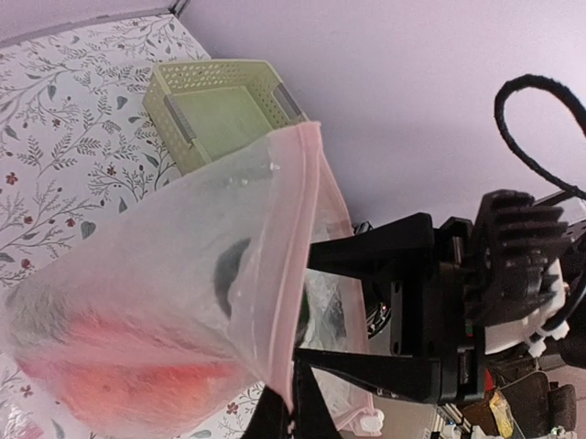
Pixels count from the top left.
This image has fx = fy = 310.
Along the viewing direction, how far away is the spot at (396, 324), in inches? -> 7.1
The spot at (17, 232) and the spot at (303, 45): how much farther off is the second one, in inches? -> 13.0
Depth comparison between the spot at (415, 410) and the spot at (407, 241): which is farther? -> spot at (415, 410)
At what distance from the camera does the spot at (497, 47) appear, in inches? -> 17.1
